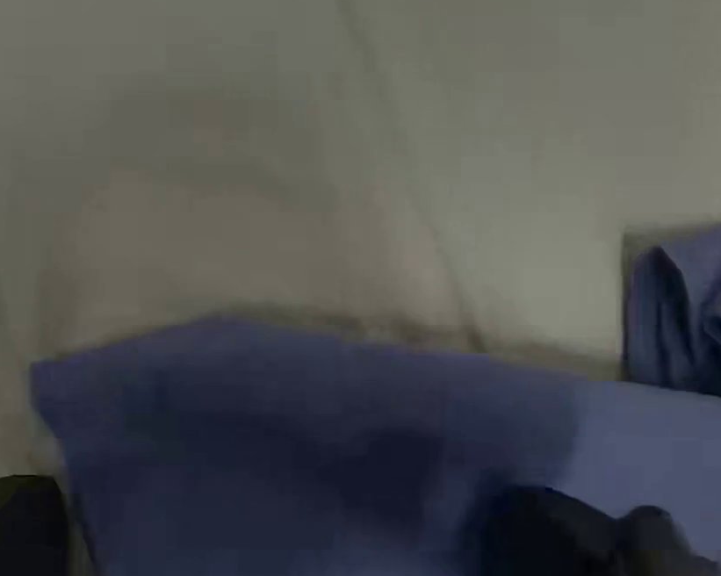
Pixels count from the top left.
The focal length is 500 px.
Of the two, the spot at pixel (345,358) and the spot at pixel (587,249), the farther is the spot at pixel (587,249).
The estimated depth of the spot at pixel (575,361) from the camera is 0.123 m.
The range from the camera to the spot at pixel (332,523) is 0.095 m.
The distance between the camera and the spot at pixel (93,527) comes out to 0.086 m.
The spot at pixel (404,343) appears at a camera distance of 0.112 m.
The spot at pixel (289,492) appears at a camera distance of 0.095 m.
